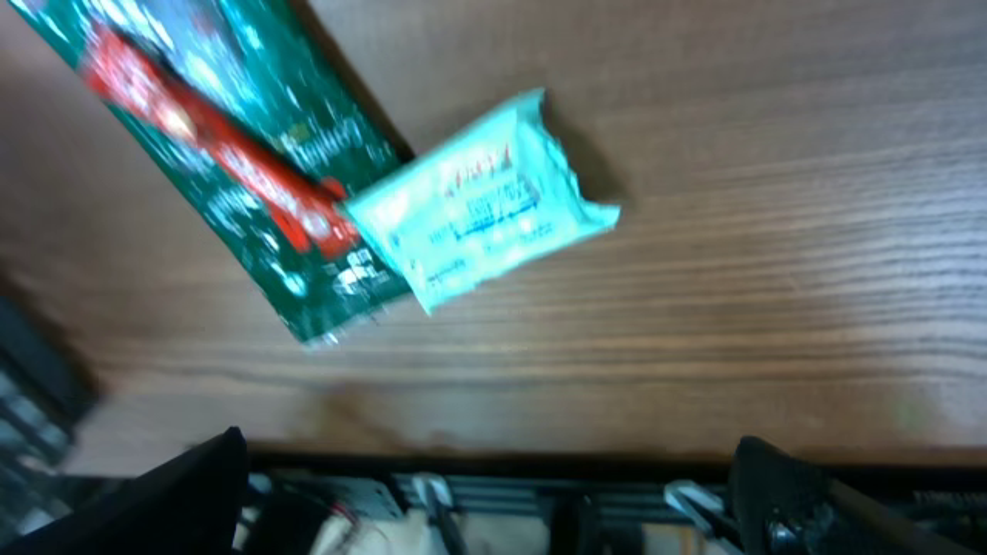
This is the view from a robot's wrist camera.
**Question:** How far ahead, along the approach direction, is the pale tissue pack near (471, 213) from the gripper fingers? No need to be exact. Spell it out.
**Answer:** one hundred sixty-six millimetres

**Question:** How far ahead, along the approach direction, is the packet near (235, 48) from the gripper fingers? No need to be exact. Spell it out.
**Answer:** one hundred eighty-five millimetres

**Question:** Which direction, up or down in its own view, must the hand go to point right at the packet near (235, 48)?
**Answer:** up

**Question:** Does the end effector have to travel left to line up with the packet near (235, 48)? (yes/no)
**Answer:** yes

